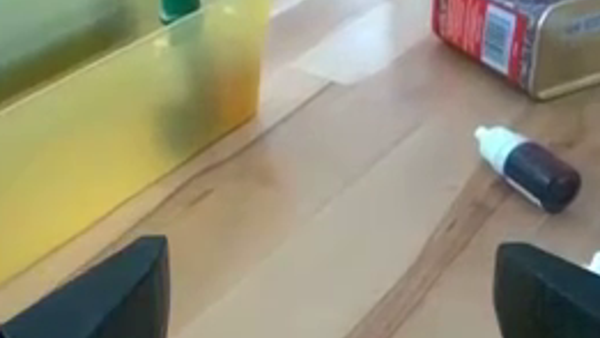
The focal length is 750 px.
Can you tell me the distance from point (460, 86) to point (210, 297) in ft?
0.576

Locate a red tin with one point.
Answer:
(539,14)

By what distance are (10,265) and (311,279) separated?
10.8 cm

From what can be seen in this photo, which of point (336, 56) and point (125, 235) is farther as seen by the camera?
point (336, 56)

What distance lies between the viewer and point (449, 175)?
30.7 cm

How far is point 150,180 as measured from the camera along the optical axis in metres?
0.310

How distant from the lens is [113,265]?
0.314 feet

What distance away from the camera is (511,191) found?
0.297 metres

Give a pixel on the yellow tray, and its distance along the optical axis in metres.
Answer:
(77, 100), 0.257 metres

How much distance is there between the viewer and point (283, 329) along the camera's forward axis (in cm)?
24.4

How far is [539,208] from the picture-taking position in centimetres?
28.9

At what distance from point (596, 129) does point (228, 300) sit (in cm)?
18.1

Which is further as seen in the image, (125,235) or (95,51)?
(95,51)

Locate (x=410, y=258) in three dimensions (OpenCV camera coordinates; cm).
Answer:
(3.9, 3.2, 26.9)

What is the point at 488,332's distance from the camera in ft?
0.787

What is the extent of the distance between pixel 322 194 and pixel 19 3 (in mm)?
184

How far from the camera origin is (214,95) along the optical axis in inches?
12.60

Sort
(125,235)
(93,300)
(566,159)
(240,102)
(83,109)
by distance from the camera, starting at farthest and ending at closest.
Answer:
(240,102), (566,159), (125,235), (83,109), (93,300)

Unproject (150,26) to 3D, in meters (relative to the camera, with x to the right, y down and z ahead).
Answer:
(-0.081, -0.077, 0.397)
